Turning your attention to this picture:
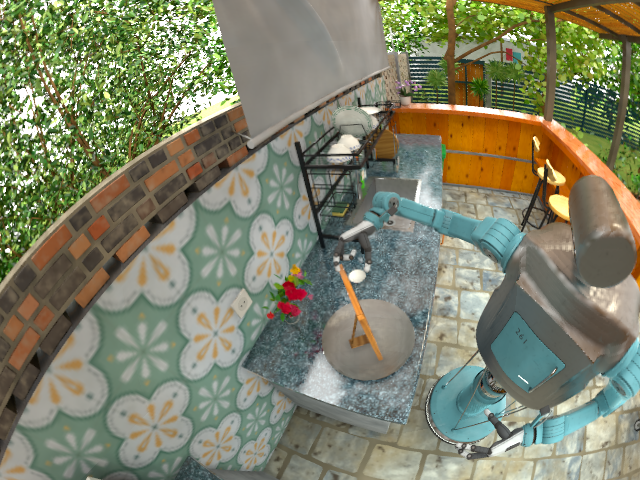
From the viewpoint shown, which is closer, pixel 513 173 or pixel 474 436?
pixel 474 436

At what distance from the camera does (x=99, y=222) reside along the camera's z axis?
0.41 m

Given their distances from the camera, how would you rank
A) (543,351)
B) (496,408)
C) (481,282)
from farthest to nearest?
1. (481,282)
2. (496,408)
3. (543,351)

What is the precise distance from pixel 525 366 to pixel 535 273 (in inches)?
9.91

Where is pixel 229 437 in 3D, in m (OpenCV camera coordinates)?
(-0.394, 0.860, 0.821)

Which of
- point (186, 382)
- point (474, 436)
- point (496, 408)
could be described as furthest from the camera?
point (496, 408)

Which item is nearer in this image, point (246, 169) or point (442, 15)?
point (246, 169)

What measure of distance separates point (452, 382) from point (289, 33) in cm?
173.1

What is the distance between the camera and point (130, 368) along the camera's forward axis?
466 mm

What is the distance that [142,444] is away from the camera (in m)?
0.45

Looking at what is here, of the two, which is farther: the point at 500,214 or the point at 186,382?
the point at 500,214

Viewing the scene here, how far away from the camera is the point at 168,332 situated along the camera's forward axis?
0.59 m

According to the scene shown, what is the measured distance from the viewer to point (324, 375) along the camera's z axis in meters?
0.81

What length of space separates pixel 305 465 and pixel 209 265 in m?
1.34

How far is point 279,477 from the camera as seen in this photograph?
1.03 m

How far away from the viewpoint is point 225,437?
798 mm

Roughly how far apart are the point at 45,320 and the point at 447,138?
3432 mm

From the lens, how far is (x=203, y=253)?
696 mm

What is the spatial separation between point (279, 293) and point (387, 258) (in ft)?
1.82

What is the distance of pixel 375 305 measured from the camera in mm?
997

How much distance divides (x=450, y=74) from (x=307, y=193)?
3.89 meters

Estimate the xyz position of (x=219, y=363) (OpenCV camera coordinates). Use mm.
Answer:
(-357, 439, 781)

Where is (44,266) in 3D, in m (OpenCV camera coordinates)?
(-0.558, 0.054, 0.292)
